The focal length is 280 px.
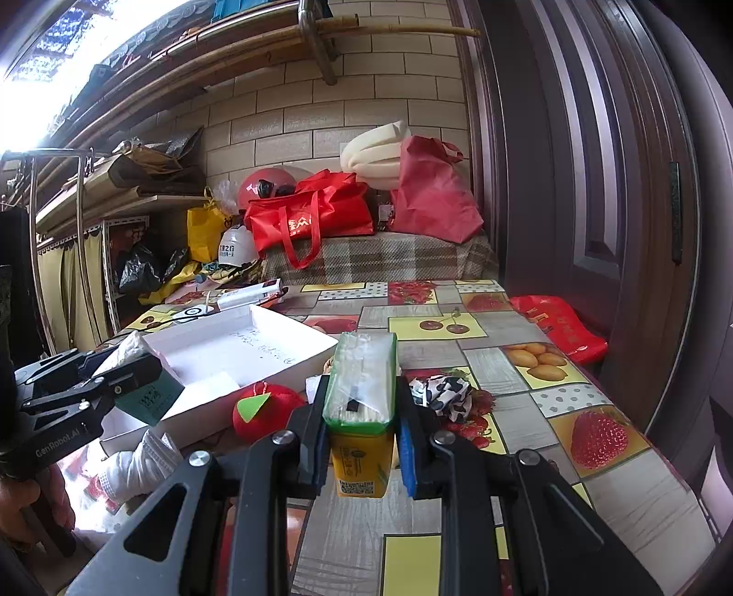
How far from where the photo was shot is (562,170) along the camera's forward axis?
2.029 ft

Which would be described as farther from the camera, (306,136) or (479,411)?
(306,136)

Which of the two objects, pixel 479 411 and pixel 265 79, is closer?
pixel 479 411

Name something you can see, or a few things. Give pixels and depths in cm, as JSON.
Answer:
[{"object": "black-and-white cloth", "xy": [442, 394], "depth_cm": 24.2}, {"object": "red plush apple", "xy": [266, 408], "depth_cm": 20.7}, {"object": "tray", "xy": [257, 339], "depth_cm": 44.5}]

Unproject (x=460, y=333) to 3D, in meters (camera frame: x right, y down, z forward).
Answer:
(0.156, 0.037, 0.440)

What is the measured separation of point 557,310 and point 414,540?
753 millimetres

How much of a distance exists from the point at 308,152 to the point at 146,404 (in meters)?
1.172

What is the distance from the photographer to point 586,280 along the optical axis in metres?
0.583

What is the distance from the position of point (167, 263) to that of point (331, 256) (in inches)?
29.34

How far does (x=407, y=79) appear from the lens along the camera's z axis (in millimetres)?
919

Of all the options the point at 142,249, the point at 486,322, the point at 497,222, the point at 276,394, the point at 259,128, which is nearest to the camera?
the point at 276,394

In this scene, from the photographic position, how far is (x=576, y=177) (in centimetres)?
56.1

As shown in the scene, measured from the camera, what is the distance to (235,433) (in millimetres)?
240

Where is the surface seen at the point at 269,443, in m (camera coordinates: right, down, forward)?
(-0.027, 0.038, 0.072)

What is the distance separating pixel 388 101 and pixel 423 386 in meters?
1.197

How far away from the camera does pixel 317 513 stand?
16.2cm

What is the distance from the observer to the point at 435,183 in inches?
29.76

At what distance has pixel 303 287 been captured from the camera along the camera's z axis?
706mm
